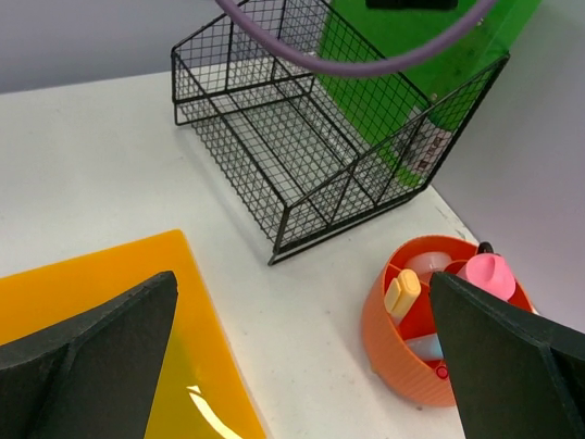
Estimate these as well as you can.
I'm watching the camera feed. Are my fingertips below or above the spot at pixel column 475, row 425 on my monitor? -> Above.
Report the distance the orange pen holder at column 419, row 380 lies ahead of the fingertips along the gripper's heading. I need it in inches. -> Approx. 2 in.
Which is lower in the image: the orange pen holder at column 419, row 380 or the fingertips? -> The orange pen holder at column 419, row 380.
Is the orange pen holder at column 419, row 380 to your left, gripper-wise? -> No.
